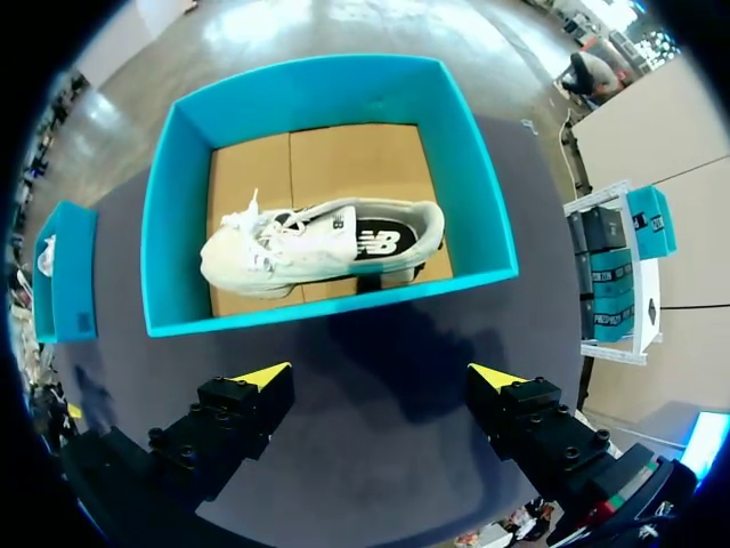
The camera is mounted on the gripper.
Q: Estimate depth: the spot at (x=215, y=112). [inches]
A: 8.4
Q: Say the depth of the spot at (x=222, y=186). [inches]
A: 11.5
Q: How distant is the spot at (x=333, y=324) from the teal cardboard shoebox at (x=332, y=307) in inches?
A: 5.6
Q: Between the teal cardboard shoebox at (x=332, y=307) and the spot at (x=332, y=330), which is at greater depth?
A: spot at (x=332, y=330)
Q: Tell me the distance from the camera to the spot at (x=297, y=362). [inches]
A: 11.9
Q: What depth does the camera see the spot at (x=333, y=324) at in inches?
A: 12.3
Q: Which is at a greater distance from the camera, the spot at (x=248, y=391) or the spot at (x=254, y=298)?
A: spot at (x=254, y=298)
